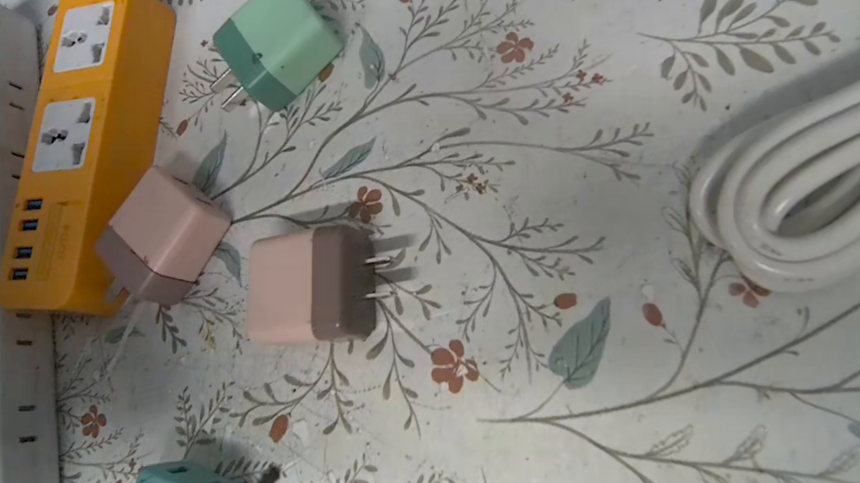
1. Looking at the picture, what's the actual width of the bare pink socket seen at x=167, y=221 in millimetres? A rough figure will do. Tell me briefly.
Approximately 45 mm.
